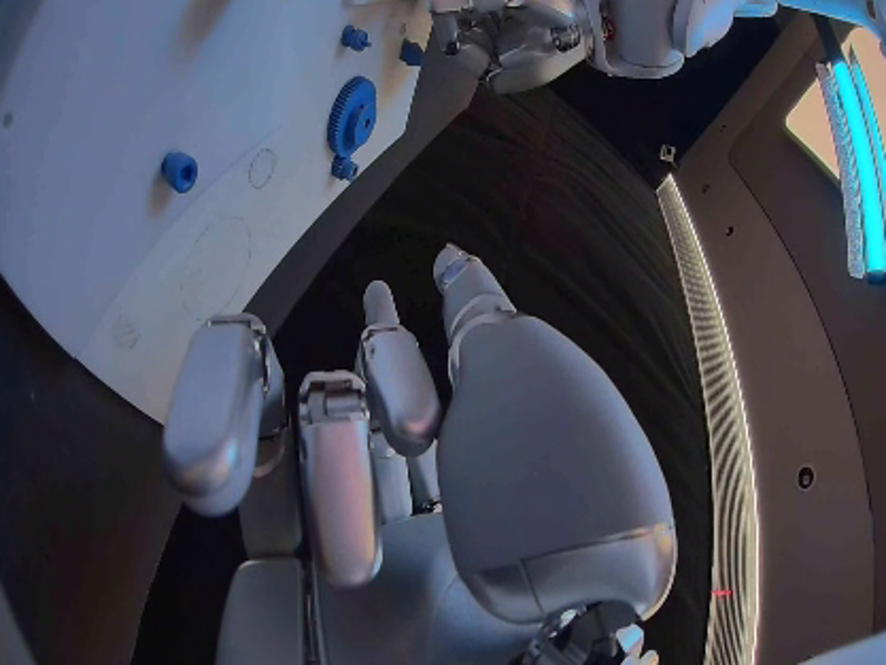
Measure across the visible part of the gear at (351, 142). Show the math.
Physical size ≈ 7.5 cm
Endpoints: (351, 79), (351, 179)
Size in the image = 179 - 79 = 100 px
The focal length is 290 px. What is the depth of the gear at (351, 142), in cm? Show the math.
Distance from the camera = focal length * physical size / size in the image = 290 * 7.5 / 100 = 21.8 cm
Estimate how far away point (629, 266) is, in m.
1.314
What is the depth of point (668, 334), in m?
1.225
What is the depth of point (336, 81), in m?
0.174
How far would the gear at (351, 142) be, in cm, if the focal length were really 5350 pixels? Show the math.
Distance from the camera = focal length * physical size / size in the image = 5350 * 7.5 / 100 = 401.2 cm
